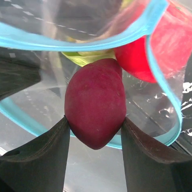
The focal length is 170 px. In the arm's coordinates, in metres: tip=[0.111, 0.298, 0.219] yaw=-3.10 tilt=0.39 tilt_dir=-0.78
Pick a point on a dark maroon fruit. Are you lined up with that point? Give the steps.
Dark maroon fruit: pixel (95, 102)
Where the gripper would land: (95, 120)
Gap right in the picture ≈ 0.003 m
Gap up in the picture ≈ 0.029 m
Picture right, in the arm's axes = (cos(yaw), sin(yaw)) = (cos(-3.10), sin(-3.10)) = (-0.999, -0.042)
Picture up, in the arm's axes = (-sin(yaw), cos(yaw)) = (0.042, -0.999)
Move = gap right · picture right + gap up · picture up = 0.003 · (-0.999, -0.042) + 0.029 · (0.042, -0.999) = (-0.002, -0.029) m
Goal = tip + move = (0.111, 0.298) + (-0.002, -0.029) = (0.109, 0.269) m
Length of the move = √((-0.002)² + (-0.029)²) = 0.029 m
Lined up (within 0.02 m)? 0.029 ≥ 0.02, so no
